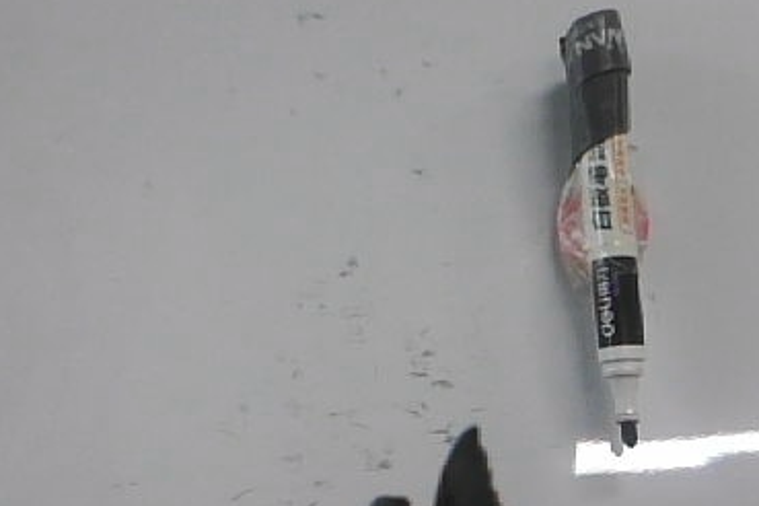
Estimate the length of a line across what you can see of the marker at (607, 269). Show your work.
Physical size ≈ 13.6 cm
Edge pixels: (580, 17), (626, 444)
Size in the image = √((626 - 580)² + (444 - 17)²) = 429 px
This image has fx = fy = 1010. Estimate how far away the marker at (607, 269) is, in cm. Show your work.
Depth = focal length · physical size / size in the image = 1010 · 13.6 / 429 = 32.0 cm
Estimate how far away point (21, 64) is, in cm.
36.0
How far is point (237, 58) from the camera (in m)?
0.355
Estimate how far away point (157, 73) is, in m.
0.356
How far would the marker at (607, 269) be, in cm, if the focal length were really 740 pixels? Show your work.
Depth = focal length · physical size / size in the image = 740 · 13.6 / 429 = 23.5 cm
